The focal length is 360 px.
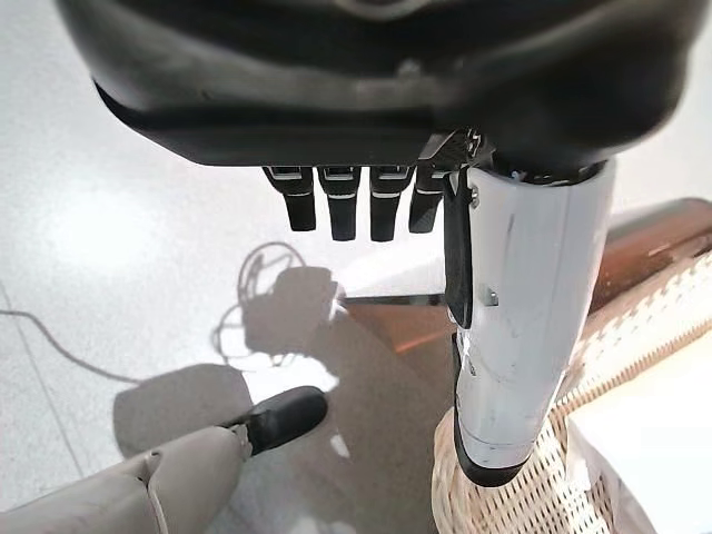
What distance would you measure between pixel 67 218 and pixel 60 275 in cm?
8.3

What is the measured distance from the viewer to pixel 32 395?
46.0 centimetres

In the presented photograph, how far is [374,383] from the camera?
22.13 inches

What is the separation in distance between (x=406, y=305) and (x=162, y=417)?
38.8 cm

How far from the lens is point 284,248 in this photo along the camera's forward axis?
57.6cm

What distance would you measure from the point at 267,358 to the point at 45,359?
0.937 feet

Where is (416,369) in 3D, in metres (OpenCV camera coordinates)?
(0.084, 0.175, 0.581)

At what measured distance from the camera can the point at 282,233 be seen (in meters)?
0.58

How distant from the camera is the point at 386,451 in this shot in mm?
543

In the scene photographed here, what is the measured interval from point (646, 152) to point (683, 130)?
0.436 ft

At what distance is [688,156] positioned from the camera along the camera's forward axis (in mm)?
752

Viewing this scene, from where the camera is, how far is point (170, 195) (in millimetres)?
555

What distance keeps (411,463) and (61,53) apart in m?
0.84

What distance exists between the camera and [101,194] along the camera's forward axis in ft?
1.75

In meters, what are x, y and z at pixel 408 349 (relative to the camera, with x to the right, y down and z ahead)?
(0.072, 0.144, 0.585)

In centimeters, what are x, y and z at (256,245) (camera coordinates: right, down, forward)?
(-17.1, -2.7, 56.8)

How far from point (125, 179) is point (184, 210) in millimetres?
97

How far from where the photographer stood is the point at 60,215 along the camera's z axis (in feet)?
1.69
